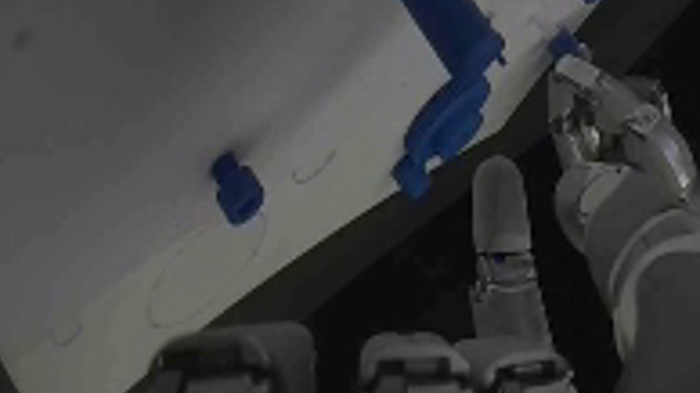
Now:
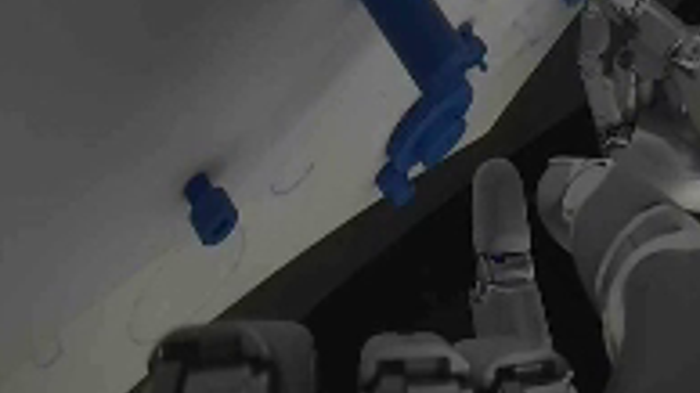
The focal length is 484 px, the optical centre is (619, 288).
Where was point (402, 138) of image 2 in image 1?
[420, 131]
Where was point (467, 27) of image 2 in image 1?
[489, 19]
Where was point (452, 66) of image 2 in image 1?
[479, 55]
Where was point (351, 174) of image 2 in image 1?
[370, 165]
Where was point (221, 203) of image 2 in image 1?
[248, 182]
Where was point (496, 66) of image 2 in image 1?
[512, 62]
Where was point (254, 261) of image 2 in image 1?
[273, 249]
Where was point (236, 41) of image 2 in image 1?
[270, 20]
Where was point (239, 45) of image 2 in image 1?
[273, 24]
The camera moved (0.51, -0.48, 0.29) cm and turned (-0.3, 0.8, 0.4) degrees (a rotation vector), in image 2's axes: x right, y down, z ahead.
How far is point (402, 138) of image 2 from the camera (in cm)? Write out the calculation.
In image 1: (420, 131)
Lens distortion: too large to triangulate
Estimated depth ≈ 25.0 cm
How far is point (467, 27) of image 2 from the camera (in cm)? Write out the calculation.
In image 1: (489, 19)
Lens distortion: too large to triangulate
Estimated depth ≈ 22.5 cm
